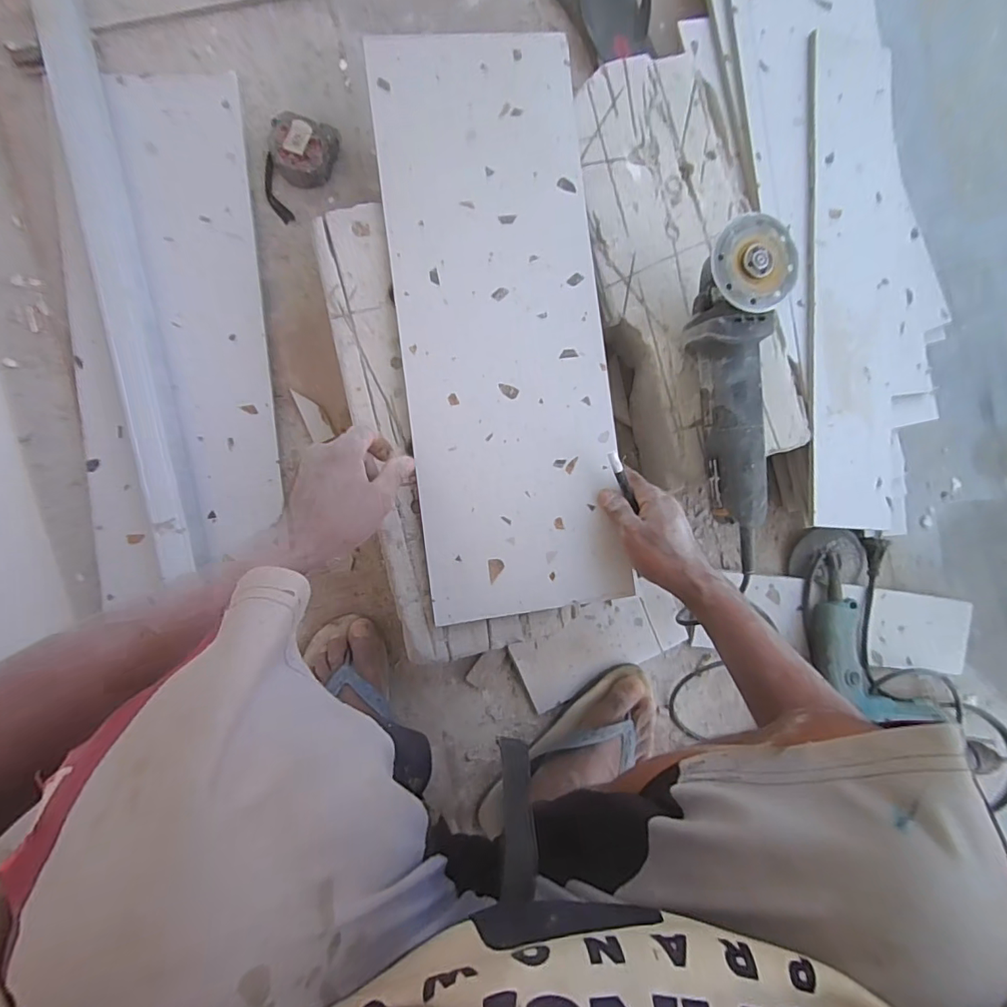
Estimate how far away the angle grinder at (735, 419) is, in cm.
49.4
